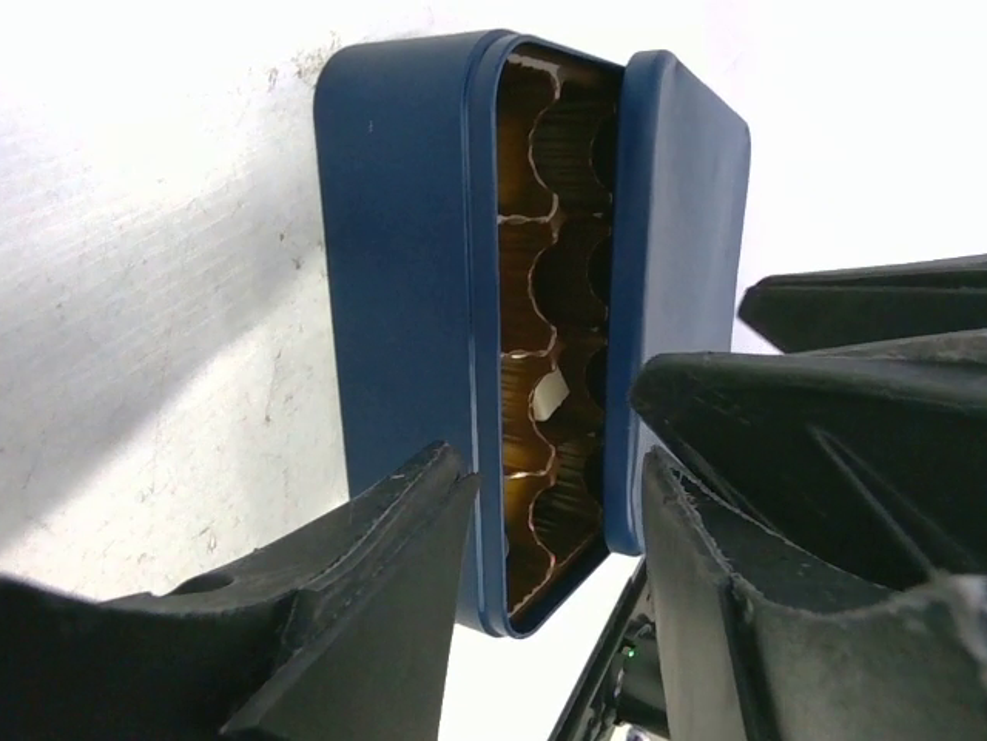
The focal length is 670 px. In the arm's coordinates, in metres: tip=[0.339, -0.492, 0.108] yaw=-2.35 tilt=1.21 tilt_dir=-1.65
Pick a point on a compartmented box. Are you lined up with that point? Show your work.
Compartmented box: pixel (535, 169)
Where the gripper would land if lowered vertically: (275, 403)
Gap right in the picture ~ 0.080 m
Gap up in the picture ~ 0.067 m
Picture right, in the arm's axes = (cos(yaw), sin(yaw)) = (cos(-2.35), sin(-2.35)) = (-0.703, -0.711)
Picture up, in the arm's axes = (-sin(yaw), cos(yaw)) = (0.711, -0.703)
Move = gap right * picture right + gap up * picture up = 0.080 * (-0.703, -0.711) + 0.067 * (0.711, -0.703) = (-0.009, -0.104) m
Goal = tip + move = (0.339, -0.492) + (-0.009, -0.104) = (0.330, -0.596) m
Distance to move = sqrt((-0.009)**2 + (-0.104)**2) = 0.104 m
Lined up (within 0.02 m)? 0.104 >= 0.02, so no
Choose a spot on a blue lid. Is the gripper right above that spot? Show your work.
Blue lid: pixel (687, 142)
Where the gripper would land if lowered vertically: (275, 403)
Gap right in the picture ~ 0.128 m
Gap up in the picture ~ 0.078 m
Picture right, in the arm's axes = (cos(yaw), sin(yaw)) = (cos(-2.35), sin(-2.35)) = (-0.703, -0.711)
Picture up, in the arm's axes = (-sin(yaw), cos(yaw)) = (0.711, -0.703)
Move = gap right * picture right + gap up * picture up = 0.128 * (-0.703, -0.711) + 0.078 * (0.711, -0.703) = (-0.035, -0.146) m
Goal = tip + move = (0.339, -0.492) + (-0.035, -0.146) = (0.304, -0.638) m
Distance to move = sqrt((-0.035)**2 + (-0.146)**2) = 0.150 m
Lined up (within 0.02 m)? 0.150 >= 0.02, so no
